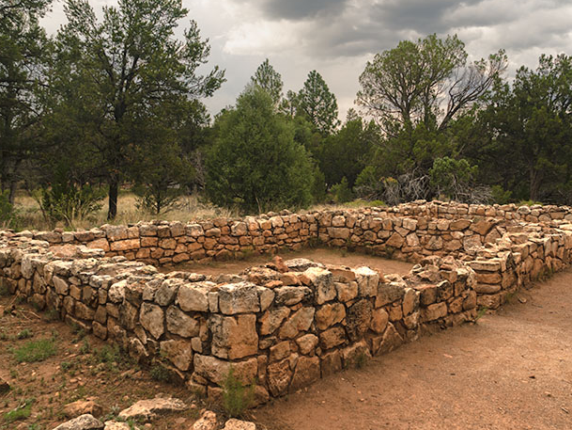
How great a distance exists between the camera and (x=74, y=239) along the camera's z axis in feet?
27.9

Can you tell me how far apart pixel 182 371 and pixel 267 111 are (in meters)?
15.3

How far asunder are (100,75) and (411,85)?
2020 centimetres

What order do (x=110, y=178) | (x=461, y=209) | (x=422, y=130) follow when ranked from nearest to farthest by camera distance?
1. (x=461, y=209)
2. (x=110, y=178)
3. (x=422, y=130)

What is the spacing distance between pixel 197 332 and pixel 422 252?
359 inches

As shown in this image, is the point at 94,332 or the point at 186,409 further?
the point at 94,332

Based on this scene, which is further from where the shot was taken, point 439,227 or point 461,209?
point 461,209

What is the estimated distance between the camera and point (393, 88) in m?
27.9

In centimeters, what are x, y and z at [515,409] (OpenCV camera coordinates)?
(208, 176, 345)

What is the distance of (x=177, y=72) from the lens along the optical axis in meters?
16.5

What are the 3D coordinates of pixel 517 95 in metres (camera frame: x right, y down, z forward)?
(16.24, -8.35, 26.38)

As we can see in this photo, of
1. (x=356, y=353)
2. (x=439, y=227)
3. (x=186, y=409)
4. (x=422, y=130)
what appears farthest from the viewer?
(x=422, y=130)

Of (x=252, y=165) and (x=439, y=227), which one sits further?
(x=252, y=165)

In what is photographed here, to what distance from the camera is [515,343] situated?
497 cm

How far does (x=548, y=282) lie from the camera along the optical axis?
7.90m

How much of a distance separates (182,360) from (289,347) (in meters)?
1.02

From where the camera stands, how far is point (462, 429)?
318cm

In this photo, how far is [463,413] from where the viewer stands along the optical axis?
3403mm

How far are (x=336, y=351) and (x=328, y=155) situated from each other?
28.9 m

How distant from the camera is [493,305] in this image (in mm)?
6447

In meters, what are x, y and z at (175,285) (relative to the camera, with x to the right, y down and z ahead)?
(-1.05, 0.67, 3.79)

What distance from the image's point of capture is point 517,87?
26.6 metres

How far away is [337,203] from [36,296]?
19.1 metres
